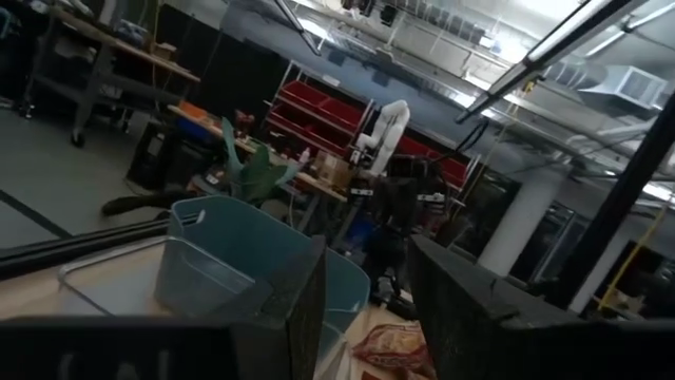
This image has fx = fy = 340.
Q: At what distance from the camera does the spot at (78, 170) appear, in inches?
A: Roughly 94.7 inches
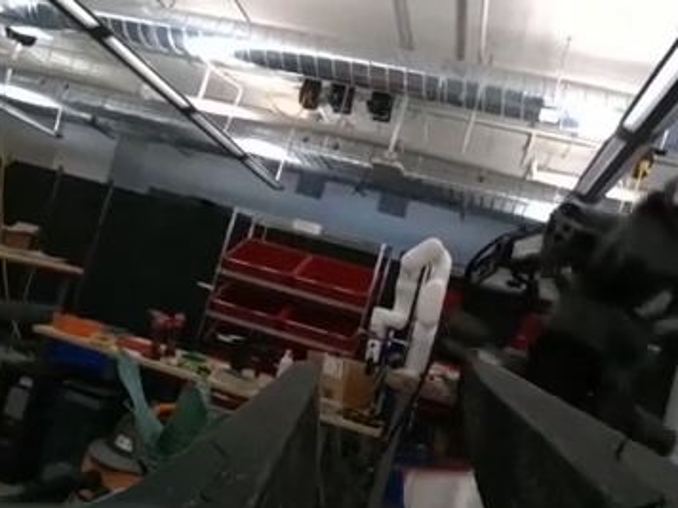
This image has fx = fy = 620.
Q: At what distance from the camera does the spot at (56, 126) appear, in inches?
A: Roughly 200.8 inches
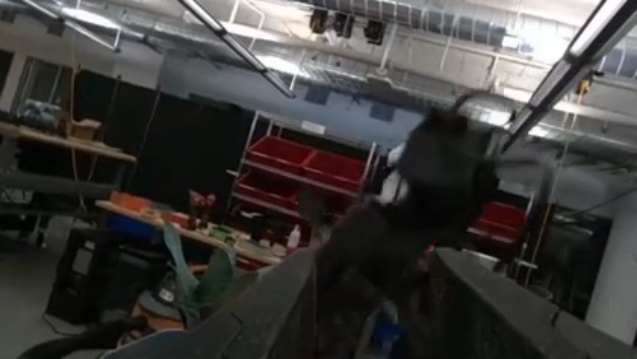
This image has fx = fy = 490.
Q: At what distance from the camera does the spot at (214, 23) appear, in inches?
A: Roughly 173.9 inches
